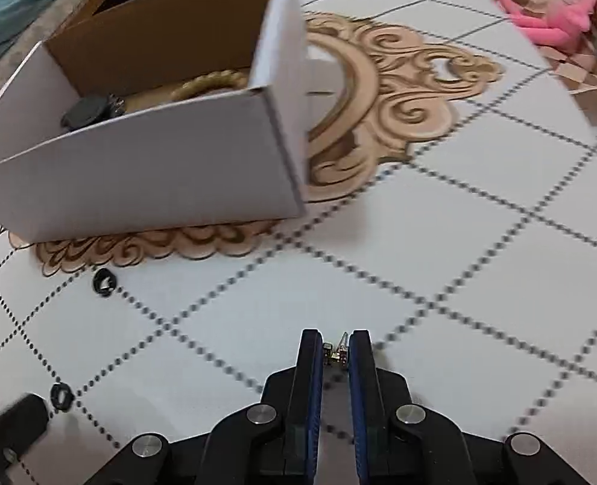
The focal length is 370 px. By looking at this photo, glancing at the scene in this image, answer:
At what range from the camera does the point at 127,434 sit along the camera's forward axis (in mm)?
128

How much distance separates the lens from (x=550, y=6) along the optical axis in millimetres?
475

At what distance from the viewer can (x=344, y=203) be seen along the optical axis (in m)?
0.16

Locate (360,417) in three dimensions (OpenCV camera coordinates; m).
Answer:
(0.013, 0.040, 0.077)

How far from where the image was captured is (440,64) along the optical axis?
192 millimetres

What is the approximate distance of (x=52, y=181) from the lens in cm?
13.2

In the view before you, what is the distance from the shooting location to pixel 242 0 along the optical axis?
17.4 centimetres

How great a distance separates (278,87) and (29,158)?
10.3cm

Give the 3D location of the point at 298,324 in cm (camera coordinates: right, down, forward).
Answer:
(0.0, 3.1, 13.8)

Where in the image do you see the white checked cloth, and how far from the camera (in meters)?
[458, 229], 0.143 meters

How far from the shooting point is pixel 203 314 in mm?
147

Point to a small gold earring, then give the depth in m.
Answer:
(337, 350), 0.128 m

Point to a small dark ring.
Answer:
[61,394]

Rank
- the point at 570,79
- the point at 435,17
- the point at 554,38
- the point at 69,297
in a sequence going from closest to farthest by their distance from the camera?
the point at 69,297 → the point at 435,17 → the point at 570,79 → the point at 554,38

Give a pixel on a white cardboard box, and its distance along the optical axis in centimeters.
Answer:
(144,174), 13.1 centimeters

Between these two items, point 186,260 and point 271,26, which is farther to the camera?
point 186,260

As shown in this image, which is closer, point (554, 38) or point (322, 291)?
point (322, 291)

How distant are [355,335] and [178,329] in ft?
0.25

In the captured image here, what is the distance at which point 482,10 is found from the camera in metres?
0.22

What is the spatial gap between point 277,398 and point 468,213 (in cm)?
11.0

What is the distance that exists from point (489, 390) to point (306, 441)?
7.9 centimetres
